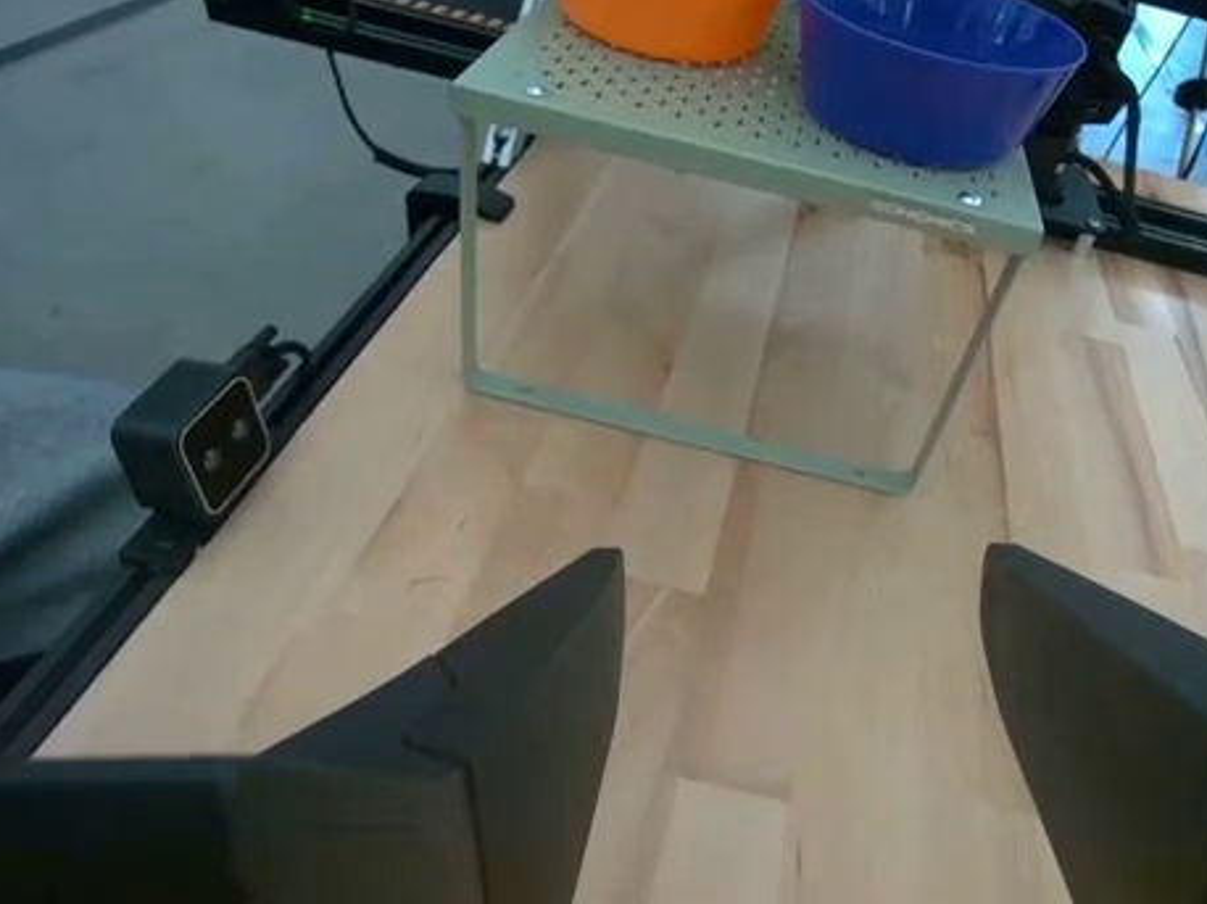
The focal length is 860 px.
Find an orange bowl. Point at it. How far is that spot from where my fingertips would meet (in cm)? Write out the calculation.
Where the fingertips would meet: at (813, 584), depth: about 10.9 cm
Orange bowl: at (670, 6), depth: about 34.9 cm
Ahead = object depth - fingertip depth = 34.9 - 10.9 = 24.0 cm
Right of the fingertips: about -3.5 cm
Down from the fingertips: about -19.6 cm
Total distance = sqrt(ahead^2 + right^2 + down^2) = sqrt(24.0^2 + (-3.5)^2 + (-19.6)^2) = 31.2 cm
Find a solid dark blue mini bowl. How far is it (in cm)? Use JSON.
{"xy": [939, 61], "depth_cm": 30.2}
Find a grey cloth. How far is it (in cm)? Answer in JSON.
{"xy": [14, 507], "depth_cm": 54.8}
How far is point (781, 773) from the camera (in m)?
0.315
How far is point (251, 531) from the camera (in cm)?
34.6
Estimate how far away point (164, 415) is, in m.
0.311
